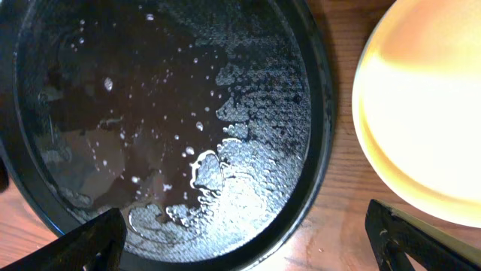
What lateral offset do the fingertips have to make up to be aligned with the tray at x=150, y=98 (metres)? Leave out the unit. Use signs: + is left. +0.086
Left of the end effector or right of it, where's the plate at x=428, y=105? right
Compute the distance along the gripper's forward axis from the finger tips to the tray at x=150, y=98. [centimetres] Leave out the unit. 15.7
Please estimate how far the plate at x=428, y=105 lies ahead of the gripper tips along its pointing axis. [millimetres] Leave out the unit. 105
